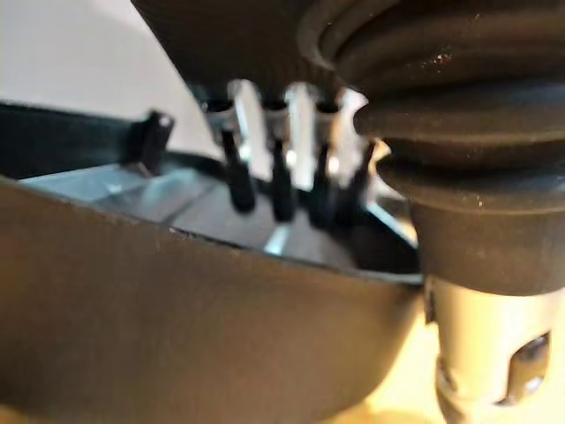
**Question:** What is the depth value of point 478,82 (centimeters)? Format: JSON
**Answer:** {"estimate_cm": 5.3}

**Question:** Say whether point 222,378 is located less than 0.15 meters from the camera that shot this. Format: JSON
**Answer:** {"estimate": true}

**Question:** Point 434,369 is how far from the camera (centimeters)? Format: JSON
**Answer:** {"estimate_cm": 6.5}

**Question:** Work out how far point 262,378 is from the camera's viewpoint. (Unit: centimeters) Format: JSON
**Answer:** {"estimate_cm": 6.2}

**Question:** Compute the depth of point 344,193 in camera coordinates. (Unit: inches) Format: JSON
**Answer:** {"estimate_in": 5.6}

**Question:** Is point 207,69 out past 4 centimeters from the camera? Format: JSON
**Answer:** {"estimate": true}

